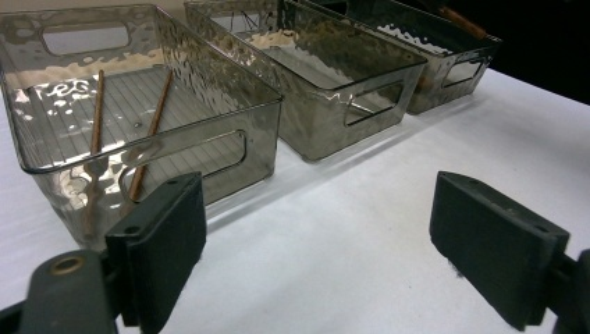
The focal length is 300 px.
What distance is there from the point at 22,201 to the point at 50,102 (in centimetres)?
14.3

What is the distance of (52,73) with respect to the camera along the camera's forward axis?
0.335m

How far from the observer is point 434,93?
1.208 ft

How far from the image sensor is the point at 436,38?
1.516ft

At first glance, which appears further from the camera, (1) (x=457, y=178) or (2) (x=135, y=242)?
(1) (x=457, y=178)

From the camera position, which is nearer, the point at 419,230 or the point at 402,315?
the point at 402,315

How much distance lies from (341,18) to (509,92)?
0.293 meters

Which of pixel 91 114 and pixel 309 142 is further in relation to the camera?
pixel 91 114

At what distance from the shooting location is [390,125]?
1.125ft

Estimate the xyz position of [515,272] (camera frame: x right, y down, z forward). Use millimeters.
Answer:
(51, 24, 70)

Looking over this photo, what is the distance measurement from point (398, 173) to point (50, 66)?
390mm

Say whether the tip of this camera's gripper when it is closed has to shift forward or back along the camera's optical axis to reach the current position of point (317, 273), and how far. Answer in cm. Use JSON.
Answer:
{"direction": "forward", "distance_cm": 8.6}

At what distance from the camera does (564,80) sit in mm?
555

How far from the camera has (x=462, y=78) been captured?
394 mm

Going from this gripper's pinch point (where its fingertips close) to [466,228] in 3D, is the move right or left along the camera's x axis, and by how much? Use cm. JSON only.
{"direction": "right", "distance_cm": 3.8}

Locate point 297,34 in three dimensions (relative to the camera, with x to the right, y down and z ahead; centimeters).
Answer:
(0.3, -20.7, 46.7)

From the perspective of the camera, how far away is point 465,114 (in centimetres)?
39.5

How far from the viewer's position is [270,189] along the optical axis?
10.01 inches

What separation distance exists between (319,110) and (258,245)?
11.6cm

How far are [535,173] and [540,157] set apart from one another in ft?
0.128

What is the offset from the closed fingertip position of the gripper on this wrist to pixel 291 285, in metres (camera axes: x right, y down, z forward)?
(-0.012, 0.068, 0.078)

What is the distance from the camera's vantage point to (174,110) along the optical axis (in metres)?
0.323

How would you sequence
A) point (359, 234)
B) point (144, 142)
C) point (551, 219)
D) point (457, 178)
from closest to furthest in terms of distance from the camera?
point (457, 178)
point (144, 142)
point (359, 234)
point (551, 219)

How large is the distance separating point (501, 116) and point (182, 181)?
44.8 cm

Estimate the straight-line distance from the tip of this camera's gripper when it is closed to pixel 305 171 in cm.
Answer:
16.3

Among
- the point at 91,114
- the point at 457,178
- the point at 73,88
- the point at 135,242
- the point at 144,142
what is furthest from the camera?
the point at 73,88

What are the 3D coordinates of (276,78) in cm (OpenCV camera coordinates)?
(-1.7, -8.0, 27.0)
